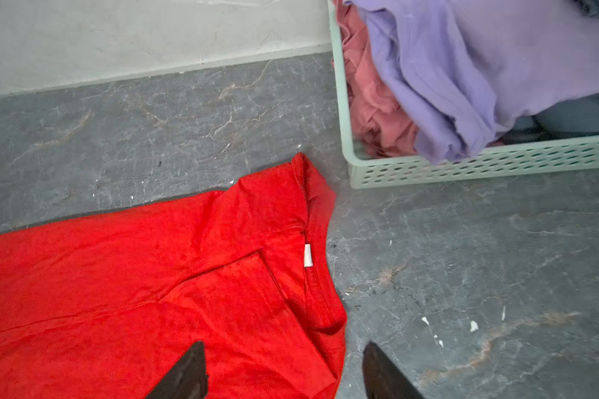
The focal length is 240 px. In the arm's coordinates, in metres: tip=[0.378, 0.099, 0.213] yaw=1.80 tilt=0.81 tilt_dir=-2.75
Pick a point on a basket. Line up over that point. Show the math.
Basket: at (558, 158)
Going straight down, the gripper lands at: (311, 319)
Offset right in the picture ≈ 0.266 m
Offset up in the picture ≈ 0.150 m
Picture right, in the arm's axes = (cos(yaw), sin(yaw)) = (cos(1.80), sin(1.80)) = (-0.227, 0.974)
Picture up, in the arm's axes = (-sin(yaw), cos(yaw)) = (-0.974, -0.227)
Move = offset right × picture right + offset up × picture up = 0.266 × (-0.227, 0.974) + 0.150 × (-0.974, -0.227) = (-0.206, 0.225) m
Goal = tip + move = (0.378, 0.099) + (-0.206, 0.225) = (0.172, 0.324) m
Distance to move = √((-0.206)² + 0.225²) = 0.305 m
Lined up before moving (within 0.02 m)? 0.305 ≥ 0.02, so no
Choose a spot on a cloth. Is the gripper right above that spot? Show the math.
Cloth: at (88, 300)
Going straight down, the gripper lands at: (311, 319)
Offset right in the picture ≈ -0.308 m
Offset up in the picture ≈ 0.023 m
Picture right, in the arm's axes = (cos(yaw), sin(yaw)) = (cos(1.80), sin(1.80)) = (-0.227, 0.974)
Picture up, in the arm's axes = (-sin(yaw), cos(yaw)) = (-0.974, -0.227)
Move = offset right × picture right + offset up × picture up = -0.308 × (-0.227, 0.974) + 0.023 × (-0.974, -0.227) = (0.048, -0.305) m
Goal = tip + move = (0.378, 0.099) + (0.048, -0.305) = (0.426, -0.206) m
Distance to move = √(0.048² + (-0.305)²) = 0.309 m
Lined up (within 0.02 m)? 0.309 ≥ 0.02, so no
